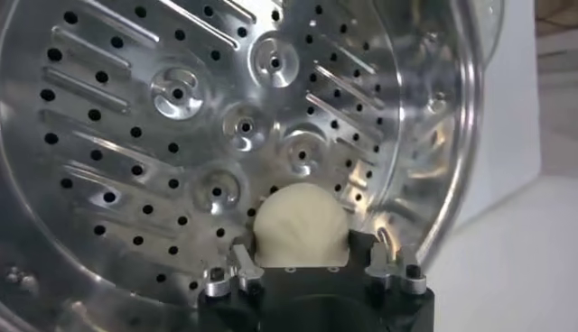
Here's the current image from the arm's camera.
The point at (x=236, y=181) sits two hundred twenty-three millimetres from the camera.
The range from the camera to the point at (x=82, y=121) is one hundred seventy-nine millimetres.
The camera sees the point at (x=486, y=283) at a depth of four hundred thirteen millimetres.
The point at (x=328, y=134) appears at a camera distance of two hundred forty-eight millimetres.
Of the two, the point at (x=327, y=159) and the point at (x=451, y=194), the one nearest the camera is the point at (x=451, y=194).
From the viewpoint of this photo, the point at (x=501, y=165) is five hundred twenty-six millimetres away.
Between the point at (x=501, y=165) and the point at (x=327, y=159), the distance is four hundred thirty-eight millimetres.
